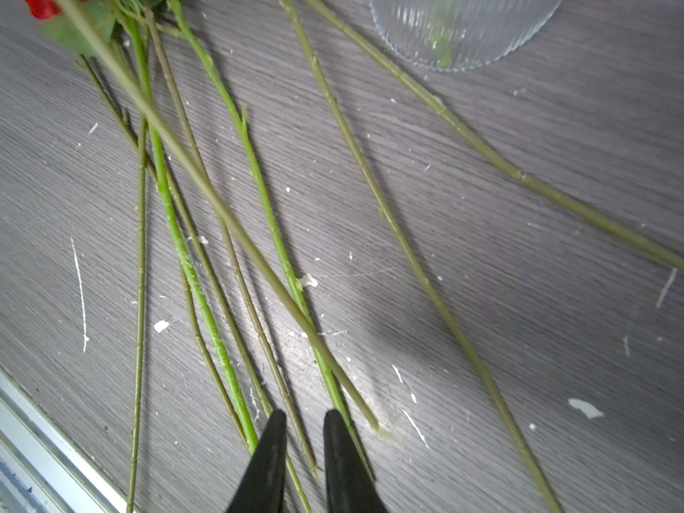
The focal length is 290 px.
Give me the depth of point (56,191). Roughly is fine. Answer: It's about 0.19 m away.
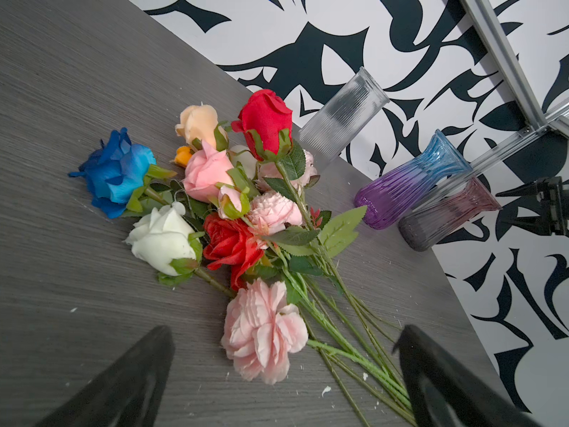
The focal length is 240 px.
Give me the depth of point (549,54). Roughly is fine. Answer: It's about 0.58 m away.
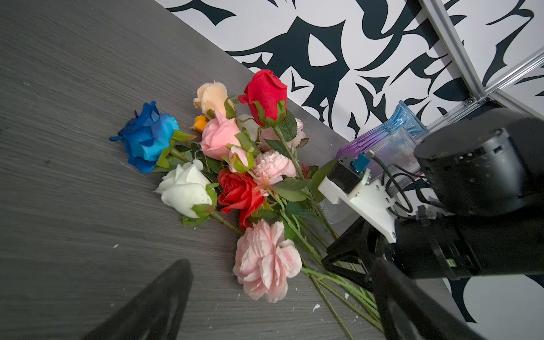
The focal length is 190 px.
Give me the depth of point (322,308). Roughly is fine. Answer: It's about 0.27 m away.
